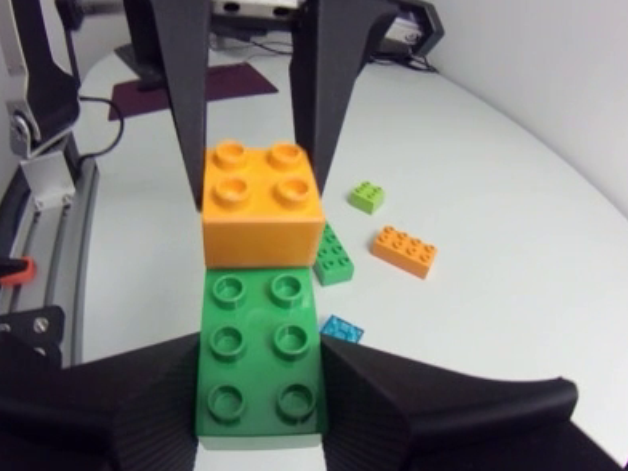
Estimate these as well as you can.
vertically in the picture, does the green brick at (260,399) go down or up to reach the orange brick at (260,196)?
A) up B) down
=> A)
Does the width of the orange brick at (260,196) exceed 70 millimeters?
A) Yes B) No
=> B)
